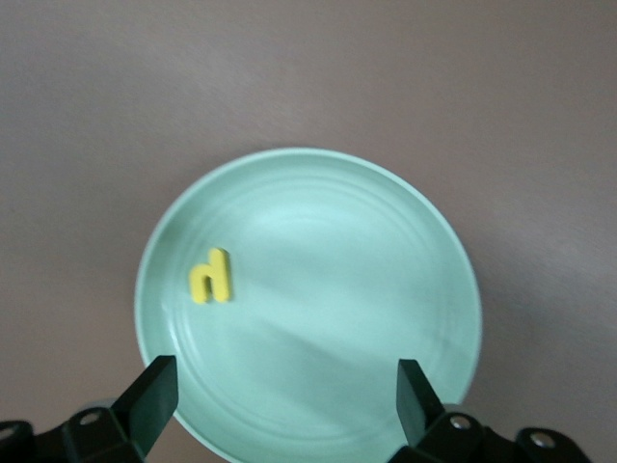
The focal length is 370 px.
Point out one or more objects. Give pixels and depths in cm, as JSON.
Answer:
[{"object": "round pale green plate", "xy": [425, 289], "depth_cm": 22.3}]

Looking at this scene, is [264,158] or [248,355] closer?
[264,158]

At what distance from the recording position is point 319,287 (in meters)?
0.233

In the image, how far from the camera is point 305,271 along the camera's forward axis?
23.3 cm

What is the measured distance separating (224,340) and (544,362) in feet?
0.663

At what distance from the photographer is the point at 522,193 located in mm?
219

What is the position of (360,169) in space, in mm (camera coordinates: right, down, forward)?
(26, -36, 203)

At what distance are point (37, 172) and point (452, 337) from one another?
0.932 feet

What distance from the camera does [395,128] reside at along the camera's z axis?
0.724 ft

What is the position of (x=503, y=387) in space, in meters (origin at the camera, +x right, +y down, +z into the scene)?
(0.122, 0.096, 0.235)

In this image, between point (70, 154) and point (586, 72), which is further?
point (70, 154)

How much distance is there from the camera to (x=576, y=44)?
0.206m

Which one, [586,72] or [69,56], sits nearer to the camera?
[586,72]

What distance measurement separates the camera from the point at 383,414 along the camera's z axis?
23.0 cm

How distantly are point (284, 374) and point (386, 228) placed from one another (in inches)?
4.51

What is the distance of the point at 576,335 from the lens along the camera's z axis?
226 mm

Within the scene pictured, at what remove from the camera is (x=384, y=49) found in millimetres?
216

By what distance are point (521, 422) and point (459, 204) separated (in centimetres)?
14.7
